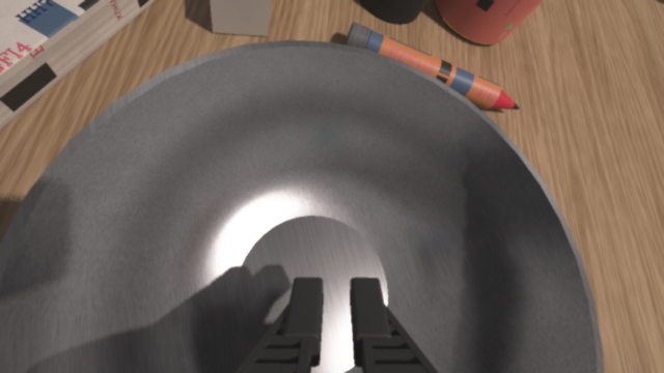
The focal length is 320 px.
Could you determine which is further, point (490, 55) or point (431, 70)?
point (490, 55)

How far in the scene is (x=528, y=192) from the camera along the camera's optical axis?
0.136 m

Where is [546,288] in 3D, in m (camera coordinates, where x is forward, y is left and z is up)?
(0.132, -0.089, -0.043)

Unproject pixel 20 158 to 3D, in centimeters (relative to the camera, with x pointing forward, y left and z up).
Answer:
(14.2, 13.9, 1.3)

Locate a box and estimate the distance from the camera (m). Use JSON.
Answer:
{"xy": [52, 42], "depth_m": 0.144}

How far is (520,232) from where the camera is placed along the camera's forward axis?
142 mm

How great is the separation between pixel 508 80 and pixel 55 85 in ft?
0.968

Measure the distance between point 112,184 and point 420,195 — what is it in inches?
5.29

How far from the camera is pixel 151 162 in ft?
0.385

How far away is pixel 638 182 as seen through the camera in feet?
0.826

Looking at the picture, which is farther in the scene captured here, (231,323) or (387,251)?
(387,251)

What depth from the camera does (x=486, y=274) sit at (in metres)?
0.151

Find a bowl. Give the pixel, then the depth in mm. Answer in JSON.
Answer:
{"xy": [279, 200], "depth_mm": 161}

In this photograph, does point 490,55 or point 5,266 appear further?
point 490,55

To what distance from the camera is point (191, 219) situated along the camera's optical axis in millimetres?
137

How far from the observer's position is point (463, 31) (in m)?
0.245

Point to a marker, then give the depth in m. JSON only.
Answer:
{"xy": [435, 66], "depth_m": 0.208}

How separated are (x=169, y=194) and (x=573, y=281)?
0.163 m

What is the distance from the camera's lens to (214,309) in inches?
5.39

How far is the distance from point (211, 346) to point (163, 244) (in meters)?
0.047
